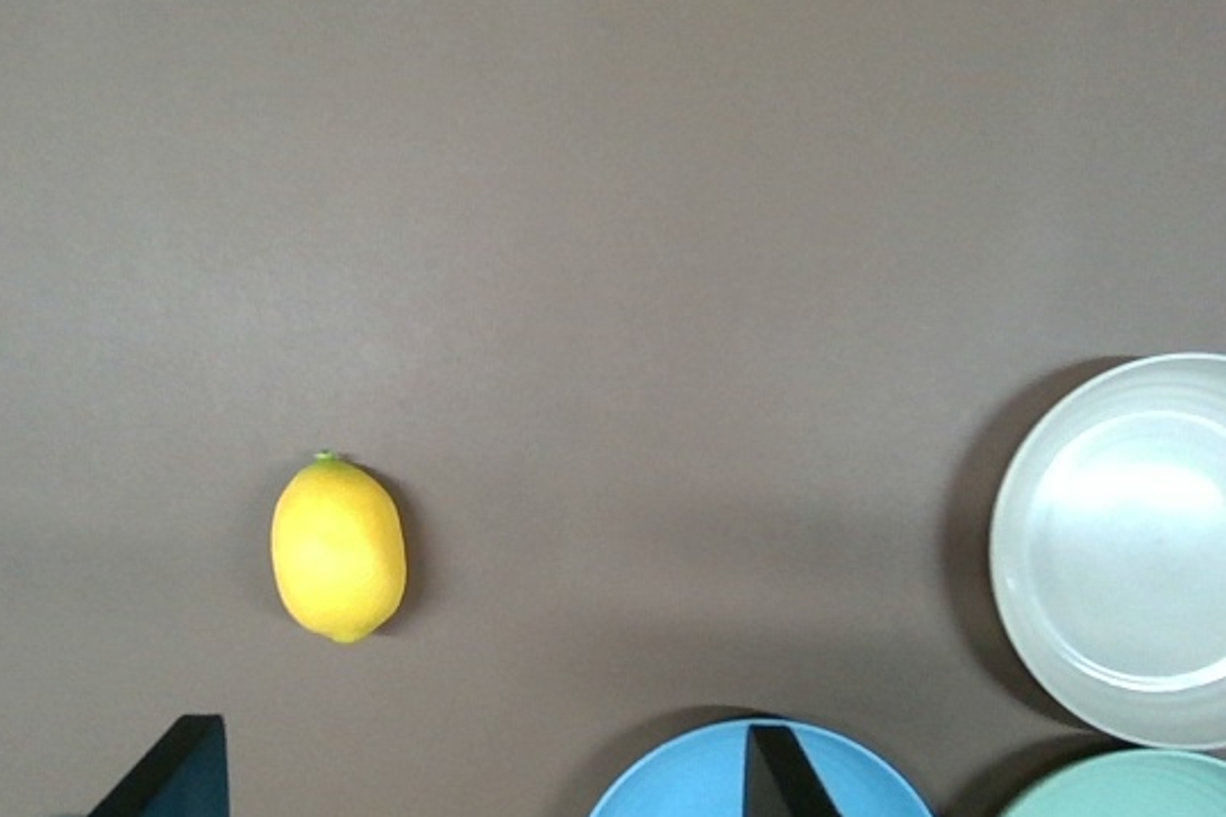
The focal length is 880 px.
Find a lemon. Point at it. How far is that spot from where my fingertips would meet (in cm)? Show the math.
Where the fingertips would meet: at (487, 766), depth ≈ 16.4 cm
Lemon: at (337, 536), depth ≈ 41.0 cm
Forward = object depth − fingertip depth = 41.0 − 16.4 = 24.6 cm
Right of the fingertips ≈ -8.5 cm
Down from the fingertips ≈ -1.4 cm
Total distance = √(forward² + right² + down²) = √(24.6² + (-8.5)² + (-1.4)²) = 26.1 cm
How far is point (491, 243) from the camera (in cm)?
45.9
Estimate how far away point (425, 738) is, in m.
0.463
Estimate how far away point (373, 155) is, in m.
0.458
